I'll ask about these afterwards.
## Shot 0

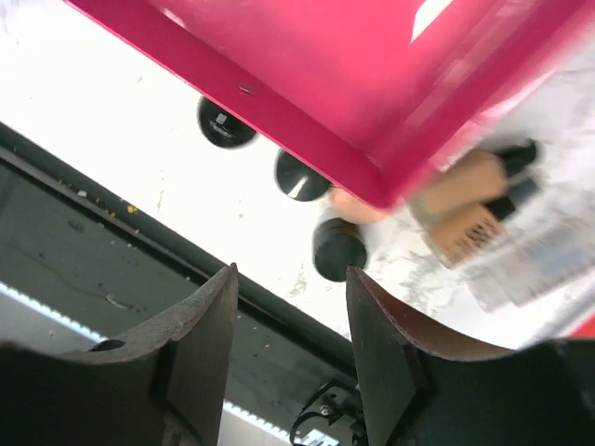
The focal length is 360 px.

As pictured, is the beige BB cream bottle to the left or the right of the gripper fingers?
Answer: right
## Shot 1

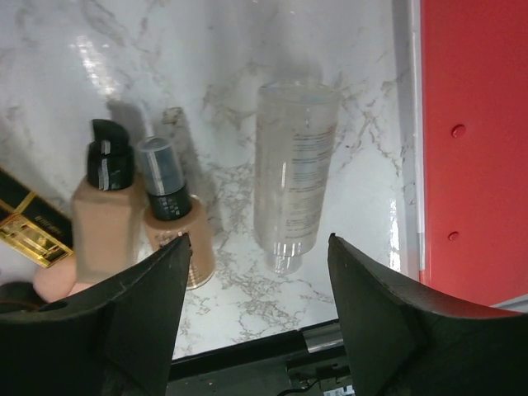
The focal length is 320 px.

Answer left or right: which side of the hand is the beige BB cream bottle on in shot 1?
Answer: left
